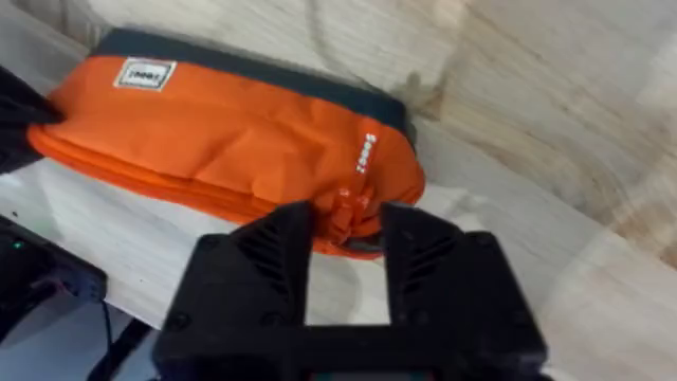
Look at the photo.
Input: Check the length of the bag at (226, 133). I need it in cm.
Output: 22.6 cm
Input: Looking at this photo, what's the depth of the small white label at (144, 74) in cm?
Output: 22.6 cm
